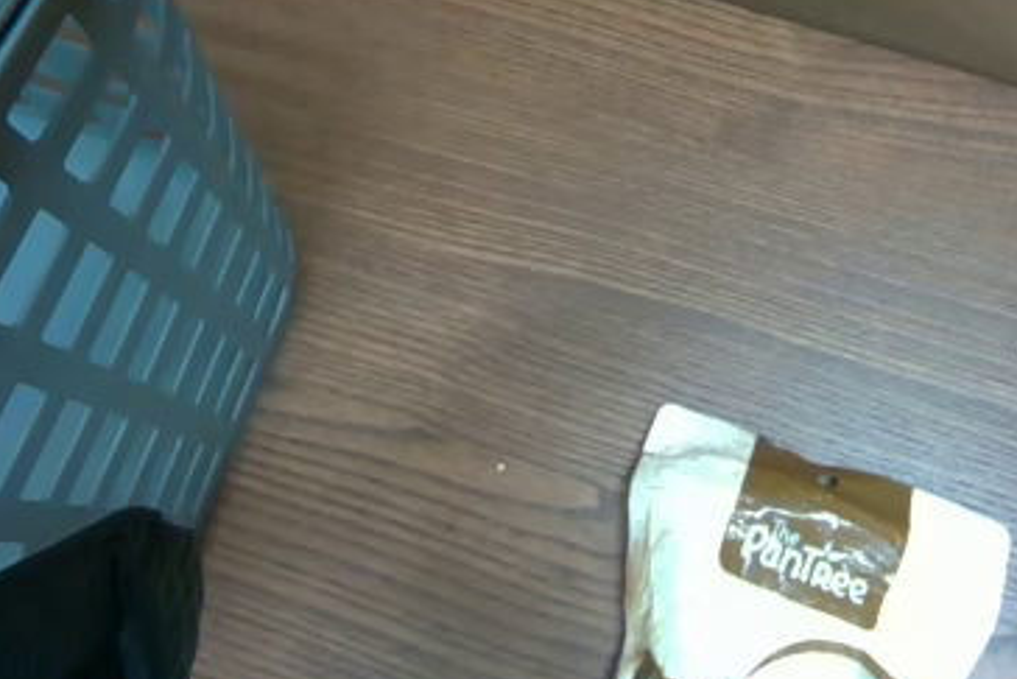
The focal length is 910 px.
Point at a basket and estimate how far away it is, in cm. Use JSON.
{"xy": [9, 238], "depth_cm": 18.6}
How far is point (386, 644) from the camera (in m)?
0.37
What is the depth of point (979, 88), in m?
0.46
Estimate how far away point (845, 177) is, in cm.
44.5
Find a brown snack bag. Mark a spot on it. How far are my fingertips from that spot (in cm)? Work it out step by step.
Where the fingertips would meet: pixel (614, 564), depth ≈ 9.5 cm
Brown snack bag: pixel (817, 577), depth ≈ 35.7 cm
Ahead = object depth − fingertip depth = 35.7 − 9.5 = 26.2 cm
Right of the fingertips ≈ 7.7 cm
Down from the fingertips ≈ 9.8 cm
Distance = √(ahead² + right² + down²) = √(26.2² + 7.7² + 9.8²) = 29.0 cm
